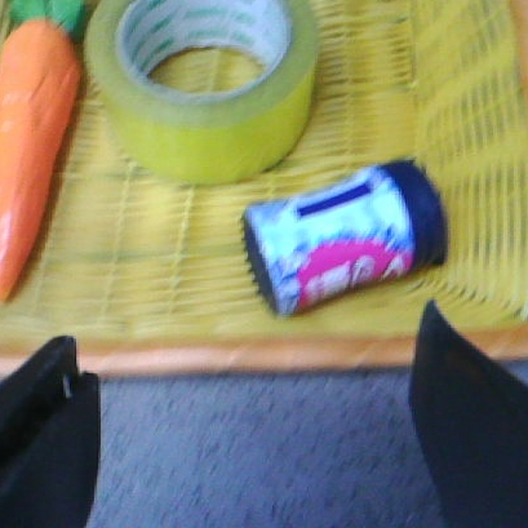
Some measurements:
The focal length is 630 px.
If the tape and the toy carrot exchange spots in this image, where does the tape sit relative to the toy carrot, left or right?
left
If the camera photo were rotated 180 degrees, which side of the tape would the toy carrot appear on: left or right?
right
After a left-right mirror of this image, would the part of the yellow basket located at (x=435, y=75) sit in the left or right half?
left
